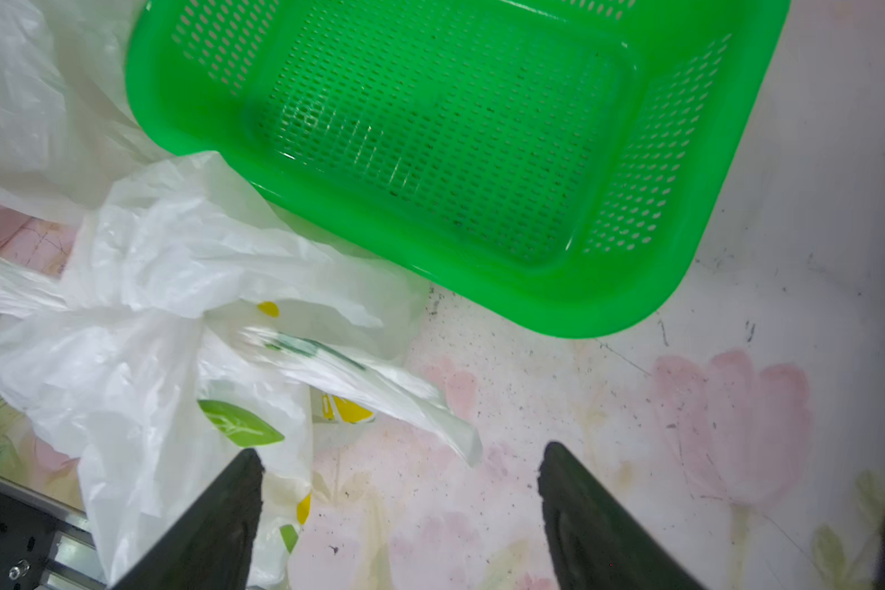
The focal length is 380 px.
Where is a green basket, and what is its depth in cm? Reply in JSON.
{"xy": [478, 91], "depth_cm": 31.8}
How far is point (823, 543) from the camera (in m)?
0.252
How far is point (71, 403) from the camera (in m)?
0.168
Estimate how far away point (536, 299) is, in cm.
21.0
